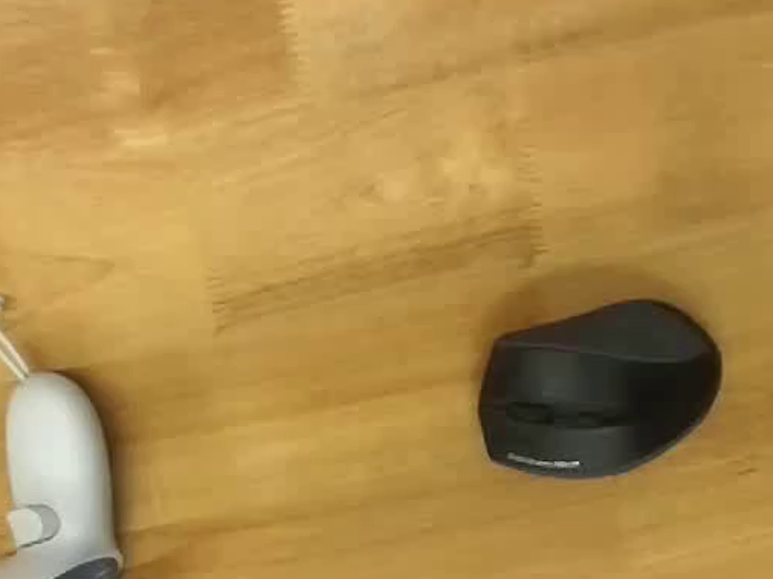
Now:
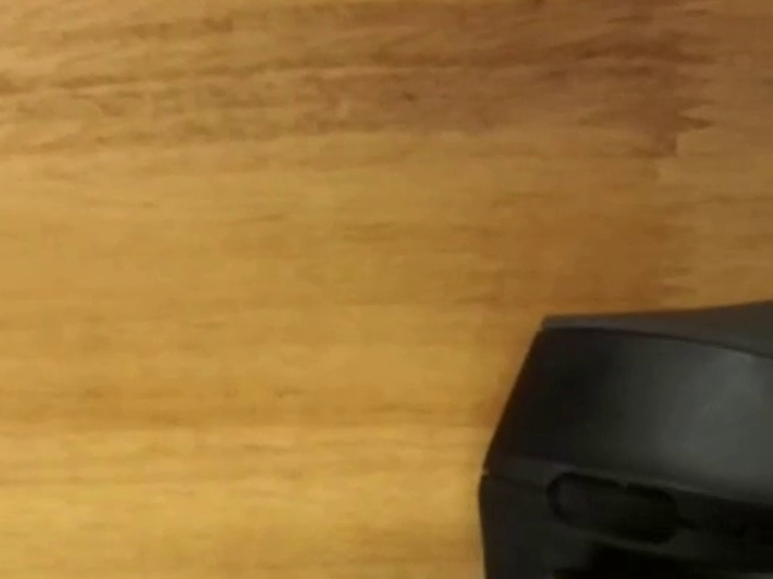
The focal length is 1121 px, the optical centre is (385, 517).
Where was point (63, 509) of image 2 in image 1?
[312, 443]
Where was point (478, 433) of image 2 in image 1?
[474, 384]
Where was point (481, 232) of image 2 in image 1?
[463, 307]
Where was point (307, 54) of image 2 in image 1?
[386, 254]
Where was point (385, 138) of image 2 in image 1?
[420, 280]
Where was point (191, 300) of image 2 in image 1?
[352, 354]
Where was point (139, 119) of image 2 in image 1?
[323, 291]
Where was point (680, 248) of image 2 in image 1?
[542, 298]
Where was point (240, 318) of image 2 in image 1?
[373, 357]
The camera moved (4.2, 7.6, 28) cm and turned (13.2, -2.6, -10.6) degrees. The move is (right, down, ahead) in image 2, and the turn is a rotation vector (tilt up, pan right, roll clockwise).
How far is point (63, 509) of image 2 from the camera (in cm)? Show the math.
Match in image 1: (312, 443)
Lens distortion: small
With the camera's turn undone = (312, 443) rotated by (-13.2, 2.6, 10.6) degrees = (353, 694)
Shift in x = 353 − 63 = 290 px
Pixels from centre = 353 − 385 = -32 px
Depth = (focal length × move right − pixels from centre × move ahead) / shift = (1121 × 4.2 − (-32) × 28) / 290 = (4708.2 − (-896)) / 290 = 5604.2 / 290 = 19.3 cm
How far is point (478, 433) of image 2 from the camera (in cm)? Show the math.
Match in image 1: (474, 384)
Lens distortion: small
With the camera's turn undone = (474, 384) rotated by (-13.2, 2.6, 10.6) degrees = (525, 666)
Shift in y = 666 − 433 = 233 px
Pixels from centre = 666 − 517 = 149 px
Depth = (focal length × move down − pixels from centre × move ahead) / shift = (1121 × 7.6 − 149 × 28) / 233 = (8519.6 − 4172) / 233 = 4347.6 / 233 = 18.7 cm
